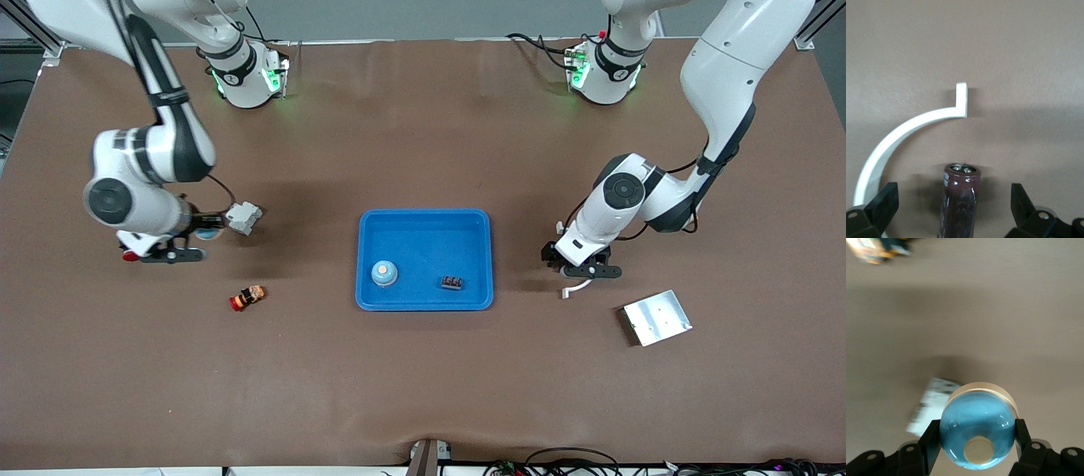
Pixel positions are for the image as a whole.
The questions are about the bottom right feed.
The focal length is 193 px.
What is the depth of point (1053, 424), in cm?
31.5
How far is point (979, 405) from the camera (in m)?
0.13
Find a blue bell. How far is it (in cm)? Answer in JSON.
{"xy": [975, 419], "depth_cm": 12.5}
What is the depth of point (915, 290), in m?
0.22
